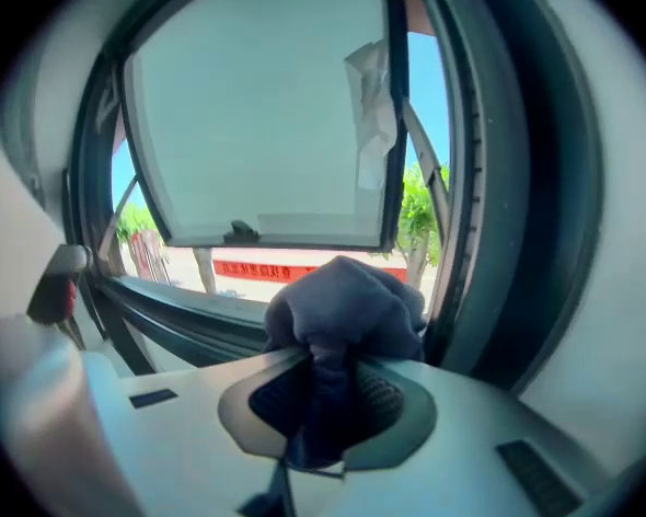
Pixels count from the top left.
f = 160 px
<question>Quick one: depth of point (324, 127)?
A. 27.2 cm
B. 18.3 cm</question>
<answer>A</answer>
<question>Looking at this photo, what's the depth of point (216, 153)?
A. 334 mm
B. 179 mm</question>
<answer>A</answer>
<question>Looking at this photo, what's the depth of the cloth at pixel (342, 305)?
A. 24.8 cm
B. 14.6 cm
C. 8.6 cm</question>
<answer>C</answer>
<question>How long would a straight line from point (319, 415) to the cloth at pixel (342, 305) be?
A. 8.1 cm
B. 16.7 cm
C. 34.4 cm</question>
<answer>A</answer>
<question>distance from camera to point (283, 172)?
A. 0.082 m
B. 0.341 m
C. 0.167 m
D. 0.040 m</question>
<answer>B</answer>
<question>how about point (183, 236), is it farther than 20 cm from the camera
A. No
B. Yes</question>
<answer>B</answer>
